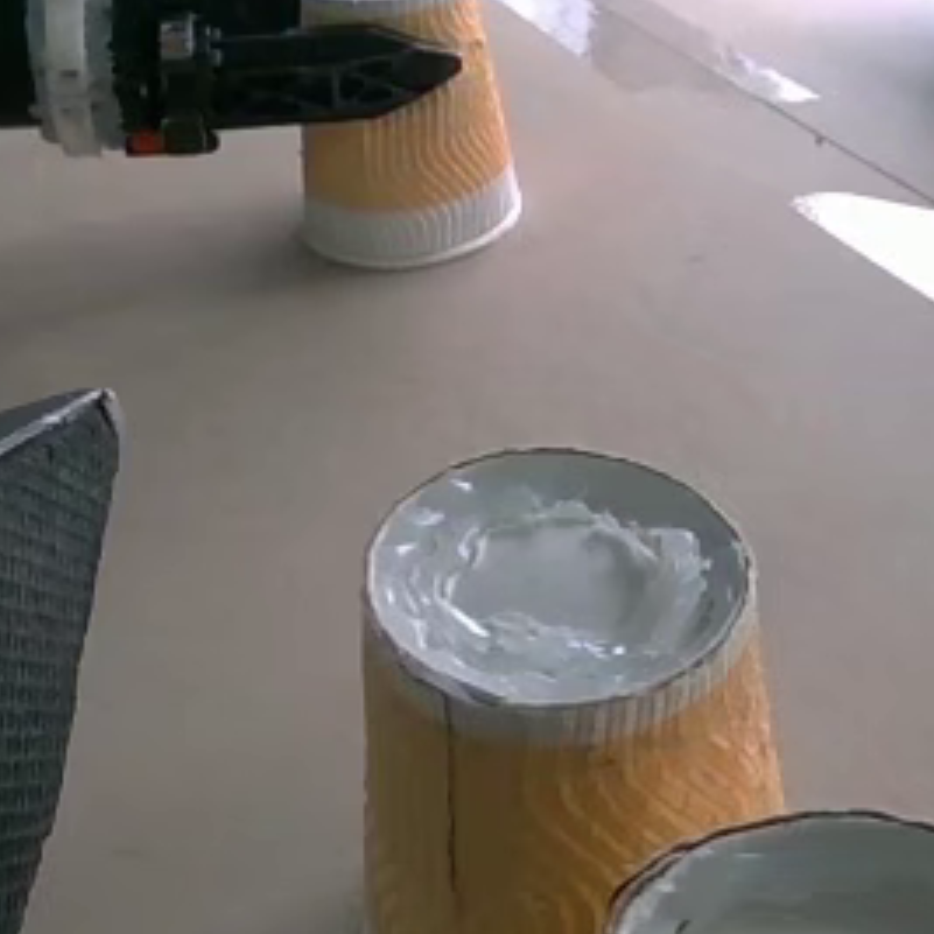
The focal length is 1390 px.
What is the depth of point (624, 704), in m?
0.171
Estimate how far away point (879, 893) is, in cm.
14.5
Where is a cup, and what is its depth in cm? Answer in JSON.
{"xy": [561, 627], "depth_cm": 18.1}
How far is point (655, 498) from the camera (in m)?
0.200
